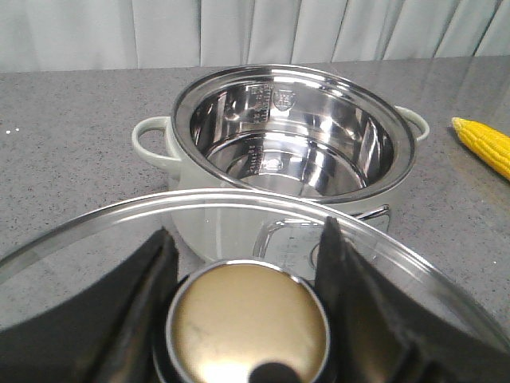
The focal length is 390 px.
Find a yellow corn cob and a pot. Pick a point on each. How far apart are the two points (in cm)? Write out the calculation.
Yellow corn cob: pixel (488, 143), depth ≈ 58.0 cm
Pot: pixel (284, 129), depth ≈ 48.3 cm
Difference in the image plane ≈ 30.7 cm
Depth difference = 58.0 - 48.3 = 9.7 cm
Distance = √(difference in the image plane² + depth difference²) = √(30.7² + 9.7²) = 32.2 cm
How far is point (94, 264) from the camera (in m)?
0.369
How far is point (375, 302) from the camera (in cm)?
8.4
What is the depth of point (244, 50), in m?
0.761
